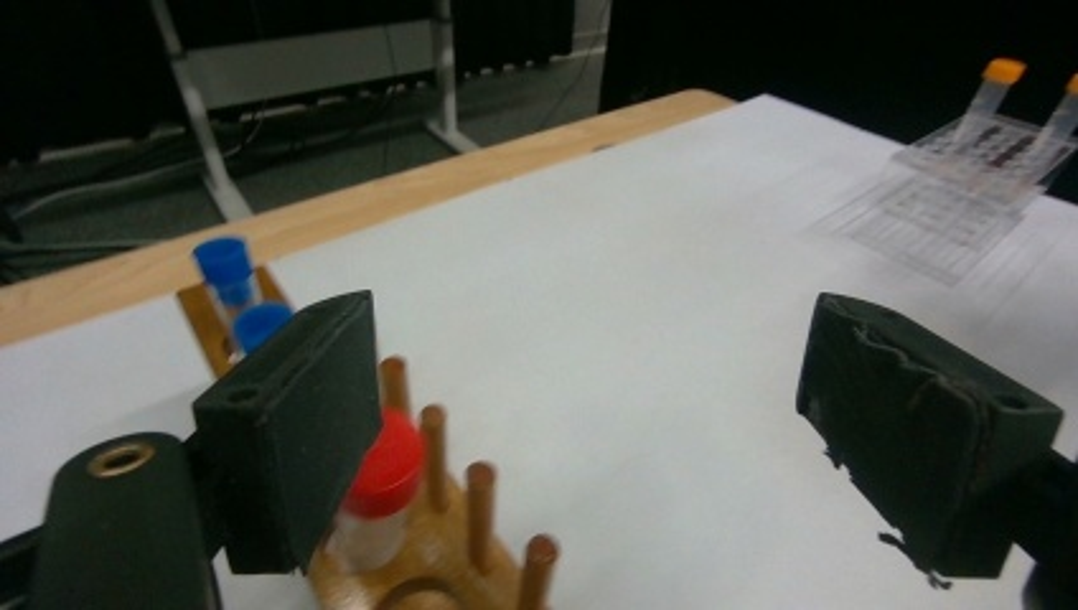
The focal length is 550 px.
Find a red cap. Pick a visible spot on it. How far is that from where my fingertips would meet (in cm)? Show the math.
Where the fingertips would meet: pixel (585, 342), depth: about 11.4 cm
Red cap: pixel (387, 479), depth: about 15.9 cm
Ahead = object depth - fingertip depth = 15.9 - 11.4 = 4.5 cm
Right of the fingertips: about -5.3 cm
Down from the fingertips: about 4.3 cm
Total distance = sqrt(ahead^2 + right^2 + down^2) = sqrt(4.5^2 + (-5.3)^2 + 4.3^2) = 8.2 cm
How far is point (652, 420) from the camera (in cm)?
28.9
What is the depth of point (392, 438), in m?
0.169
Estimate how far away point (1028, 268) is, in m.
0.421
